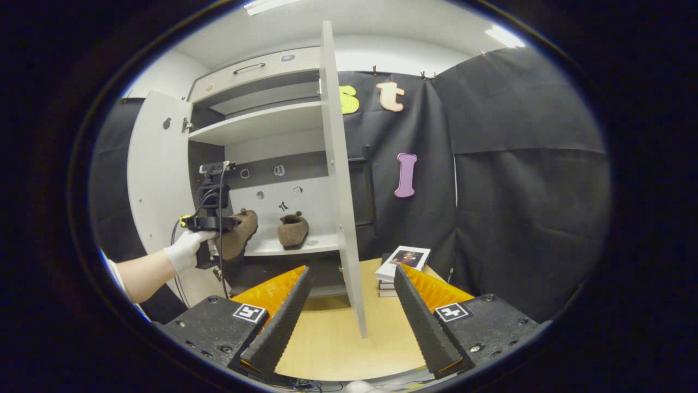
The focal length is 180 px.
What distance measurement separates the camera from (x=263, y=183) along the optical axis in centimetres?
69.7

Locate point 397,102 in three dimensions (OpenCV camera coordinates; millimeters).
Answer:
(312, -726, 945)

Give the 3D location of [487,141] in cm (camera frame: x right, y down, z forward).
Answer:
(74.0, -36.3, 66.4)

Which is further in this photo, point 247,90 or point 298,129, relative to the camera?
point 298,129

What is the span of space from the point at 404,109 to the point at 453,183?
638 mm

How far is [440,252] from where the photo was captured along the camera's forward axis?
43.78 inches

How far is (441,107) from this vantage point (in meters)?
0.924

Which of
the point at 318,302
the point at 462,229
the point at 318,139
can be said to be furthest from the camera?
the point at 462,229

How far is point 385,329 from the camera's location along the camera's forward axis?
41.6 cm

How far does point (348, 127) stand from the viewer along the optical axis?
37.74 inches

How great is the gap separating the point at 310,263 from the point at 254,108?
0.833 m

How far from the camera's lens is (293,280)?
0.116 m

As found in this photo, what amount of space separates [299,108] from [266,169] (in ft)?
1.272

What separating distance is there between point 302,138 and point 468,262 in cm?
131.3

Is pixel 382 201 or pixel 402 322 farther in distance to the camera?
pixel 382 201

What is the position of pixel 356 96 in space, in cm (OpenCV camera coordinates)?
(4.6, -75.4, 92.6)

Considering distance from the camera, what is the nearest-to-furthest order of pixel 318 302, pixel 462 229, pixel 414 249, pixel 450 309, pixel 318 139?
pixel 450 309
pixel 318 302
pixel 318 139
pixel 414 249
pixel 462 229

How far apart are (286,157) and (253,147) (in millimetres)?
170

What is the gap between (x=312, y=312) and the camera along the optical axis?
515mm

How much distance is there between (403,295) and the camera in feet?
0.361

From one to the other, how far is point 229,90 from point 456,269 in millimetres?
1721

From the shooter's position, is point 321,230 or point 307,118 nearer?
point 307,118

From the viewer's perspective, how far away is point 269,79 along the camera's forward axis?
38.0cm
